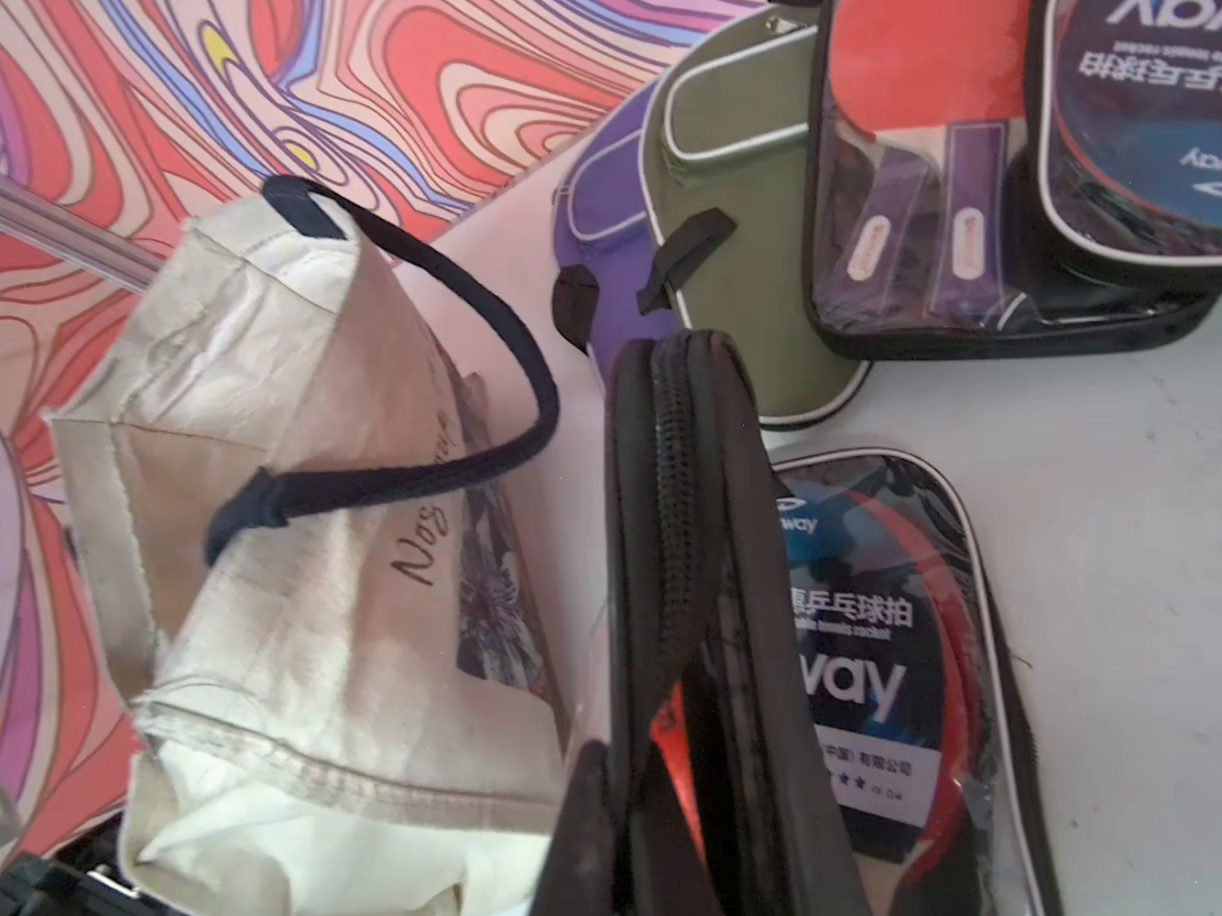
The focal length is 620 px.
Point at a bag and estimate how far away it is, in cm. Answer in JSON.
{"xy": [332, 677], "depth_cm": 23.0}
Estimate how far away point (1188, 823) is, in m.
0.21
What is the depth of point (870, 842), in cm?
24.7
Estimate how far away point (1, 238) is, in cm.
63.2
